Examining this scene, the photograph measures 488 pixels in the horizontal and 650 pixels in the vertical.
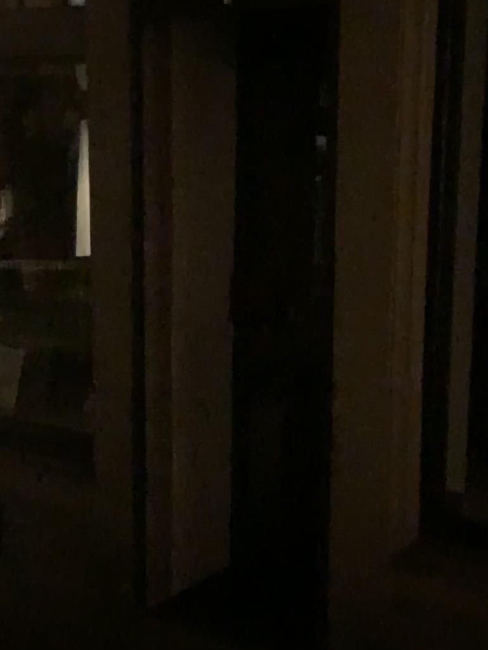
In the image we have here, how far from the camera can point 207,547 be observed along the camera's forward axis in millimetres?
4023

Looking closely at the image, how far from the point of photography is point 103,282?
3445 millimetres

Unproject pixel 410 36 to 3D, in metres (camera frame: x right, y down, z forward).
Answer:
(0.47, -0.81, 2.80)

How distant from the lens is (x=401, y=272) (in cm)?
292

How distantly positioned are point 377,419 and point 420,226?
60 cm

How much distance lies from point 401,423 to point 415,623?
584mm

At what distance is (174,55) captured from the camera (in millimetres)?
3579

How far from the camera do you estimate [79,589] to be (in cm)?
383

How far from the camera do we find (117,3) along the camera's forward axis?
10.8ft

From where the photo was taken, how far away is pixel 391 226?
2.91 metres

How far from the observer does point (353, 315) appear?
3.02 metres

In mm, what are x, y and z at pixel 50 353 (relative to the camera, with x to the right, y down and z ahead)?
(-885, 129, 4647)

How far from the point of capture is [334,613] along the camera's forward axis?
317cm

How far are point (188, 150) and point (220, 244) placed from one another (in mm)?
387

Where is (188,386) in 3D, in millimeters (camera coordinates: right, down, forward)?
(-210, 231, 3816)
